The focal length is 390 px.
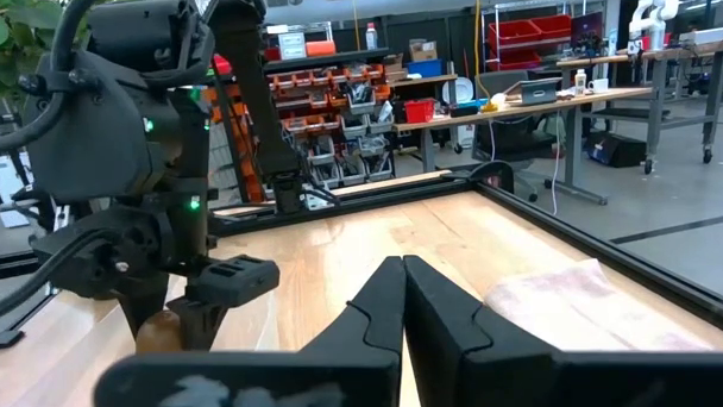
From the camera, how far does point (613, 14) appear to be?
152.65 inches

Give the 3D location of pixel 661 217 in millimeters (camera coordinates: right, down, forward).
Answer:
(1849, 84, 2325)

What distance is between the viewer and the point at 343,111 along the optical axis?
216.4 centimetres

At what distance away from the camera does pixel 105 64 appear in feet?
0.677

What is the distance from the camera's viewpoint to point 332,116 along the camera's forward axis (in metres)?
2.187

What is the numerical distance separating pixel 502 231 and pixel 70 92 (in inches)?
20.72

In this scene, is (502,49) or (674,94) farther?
(502,49)

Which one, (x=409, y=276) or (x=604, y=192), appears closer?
(x=409, y=276)

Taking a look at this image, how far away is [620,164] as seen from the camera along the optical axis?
3.338m

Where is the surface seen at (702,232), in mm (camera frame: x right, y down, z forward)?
(1887, 162, 2088)

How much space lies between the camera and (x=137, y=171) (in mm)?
202

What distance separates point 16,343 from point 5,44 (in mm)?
335

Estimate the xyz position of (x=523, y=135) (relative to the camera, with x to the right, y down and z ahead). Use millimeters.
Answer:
(1189, -501, 2794)

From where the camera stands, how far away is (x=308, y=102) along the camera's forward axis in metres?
2.136

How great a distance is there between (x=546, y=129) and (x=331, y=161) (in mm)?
1852

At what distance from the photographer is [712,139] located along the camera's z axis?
3.270 meters

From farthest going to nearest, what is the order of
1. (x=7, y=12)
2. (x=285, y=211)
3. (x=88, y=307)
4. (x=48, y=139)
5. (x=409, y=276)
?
(x=285, y=211)
(x=88, y=307)
(x=7, y=12)
(x=48, y=139)
(x=409, y=276)

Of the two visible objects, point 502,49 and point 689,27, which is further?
point 502,49

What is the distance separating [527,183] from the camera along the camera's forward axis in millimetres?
3098

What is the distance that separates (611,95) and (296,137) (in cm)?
201.2

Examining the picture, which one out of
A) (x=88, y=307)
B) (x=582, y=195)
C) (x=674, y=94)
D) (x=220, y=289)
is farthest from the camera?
(x=674, y=94)

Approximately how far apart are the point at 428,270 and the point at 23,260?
0.835m

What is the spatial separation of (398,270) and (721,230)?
9.175 ft
